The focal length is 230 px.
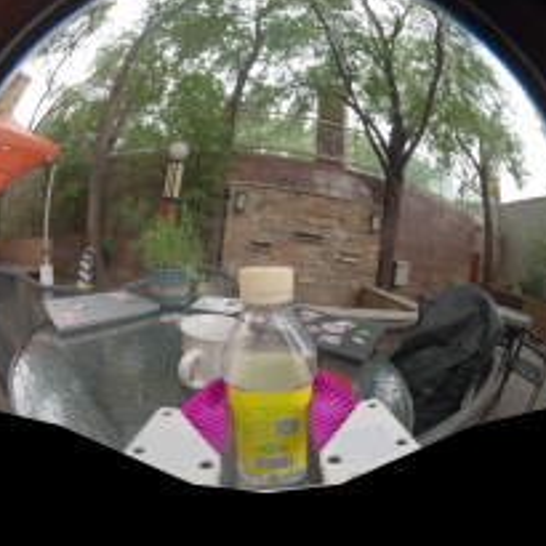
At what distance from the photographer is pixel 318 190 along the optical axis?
11.416ft

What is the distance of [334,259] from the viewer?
3.640 meters

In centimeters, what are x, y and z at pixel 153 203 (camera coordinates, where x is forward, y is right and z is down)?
(272.6, -159.7, -94.3)

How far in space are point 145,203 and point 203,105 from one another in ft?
5.655

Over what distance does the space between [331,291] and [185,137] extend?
324.4cm

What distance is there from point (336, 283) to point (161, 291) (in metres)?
3.373

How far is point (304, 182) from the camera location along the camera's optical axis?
11.296 feet

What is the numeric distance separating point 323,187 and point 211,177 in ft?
5.752

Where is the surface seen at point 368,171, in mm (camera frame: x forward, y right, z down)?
(3536, 1674, -1774)

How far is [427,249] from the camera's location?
3.788m

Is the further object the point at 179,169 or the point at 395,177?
the point at 395,177

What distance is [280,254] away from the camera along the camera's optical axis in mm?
3528

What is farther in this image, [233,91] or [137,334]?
[233,91]

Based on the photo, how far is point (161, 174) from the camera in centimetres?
268.3

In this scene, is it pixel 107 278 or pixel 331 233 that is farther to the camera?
pixel 331 233

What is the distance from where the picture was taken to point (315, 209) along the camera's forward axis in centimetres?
349.5

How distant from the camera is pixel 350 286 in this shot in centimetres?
373.2

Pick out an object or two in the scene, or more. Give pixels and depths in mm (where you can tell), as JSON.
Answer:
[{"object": "round glass-topped patio table", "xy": [102, 379]}, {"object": "plastic water bottle", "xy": [270, 384]}, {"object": "white cup", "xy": [209, 344], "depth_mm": 261}]
